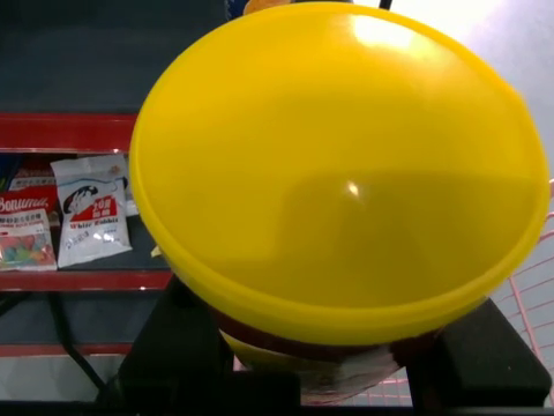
Of the spot at (92, 201) and the spot at (143, 88), the one nearer the lens is the spot at (143, 88).
The image puts the spot at (6, 87) at a depth of 37.1 cm.
From the spot at (468, 39) to the spot at (1, 351) it is 238.6 cm.
